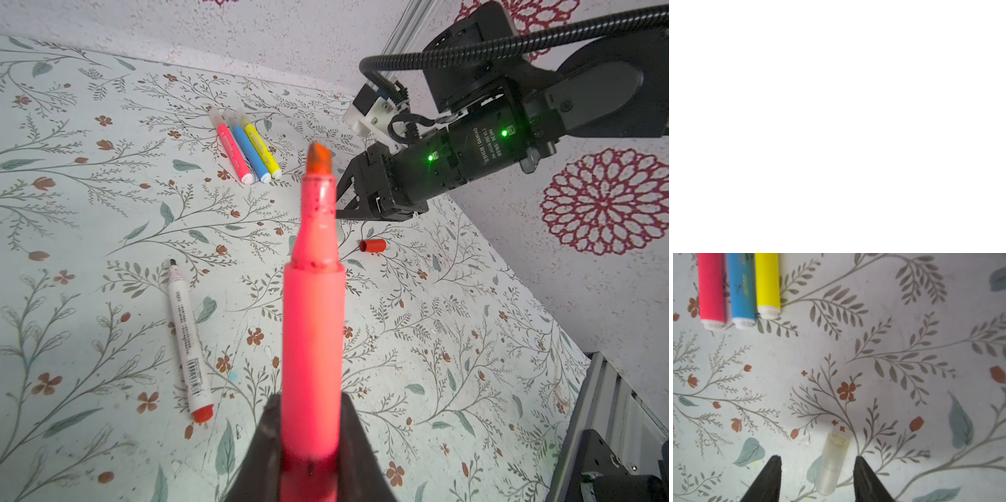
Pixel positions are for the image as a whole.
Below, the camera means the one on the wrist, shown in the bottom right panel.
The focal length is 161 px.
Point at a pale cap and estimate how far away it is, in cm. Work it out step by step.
Position in the image: (832, 465)
Edge pixels: (821, 494), (841, 431)
Span in pixels = sqrt((841 - 821)^2 + (494 - 431)^2) = 66 px
Physical span: about 4.9 cm
Depth = focal length * physical span / span in pixels = 161 * 4.9 / 66 = 12.0 cm
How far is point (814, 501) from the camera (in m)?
0.12
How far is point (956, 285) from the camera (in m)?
0.09
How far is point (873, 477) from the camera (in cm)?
7.5
